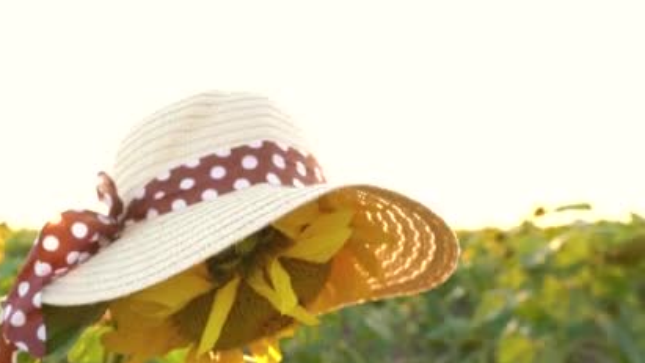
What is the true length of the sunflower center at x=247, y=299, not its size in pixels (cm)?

14

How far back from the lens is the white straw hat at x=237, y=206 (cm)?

167

